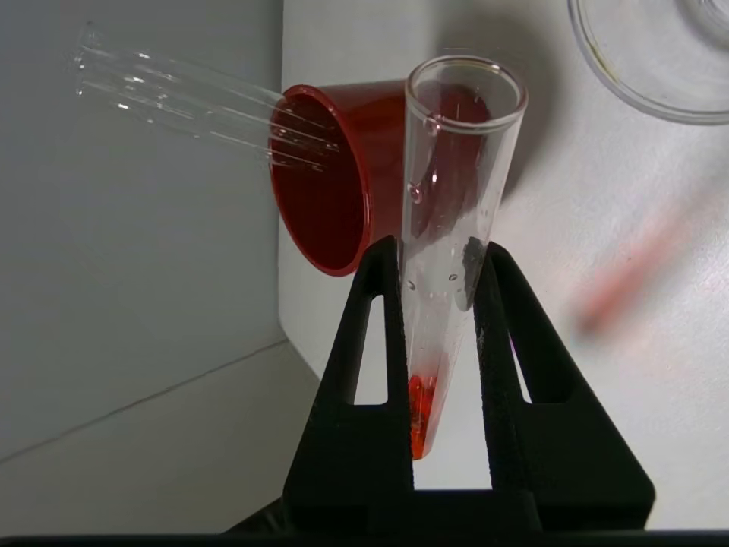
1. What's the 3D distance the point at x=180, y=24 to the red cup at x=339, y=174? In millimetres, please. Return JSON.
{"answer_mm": 185}
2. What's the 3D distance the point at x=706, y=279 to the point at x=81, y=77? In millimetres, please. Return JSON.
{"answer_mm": 367}
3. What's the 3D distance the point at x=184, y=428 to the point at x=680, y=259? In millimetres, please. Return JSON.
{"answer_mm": 550}
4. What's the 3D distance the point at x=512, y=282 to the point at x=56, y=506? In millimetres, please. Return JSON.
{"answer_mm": 602}
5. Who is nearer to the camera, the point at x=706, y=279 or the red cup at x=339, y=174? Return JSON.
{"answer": "point at x=706, y=279"}
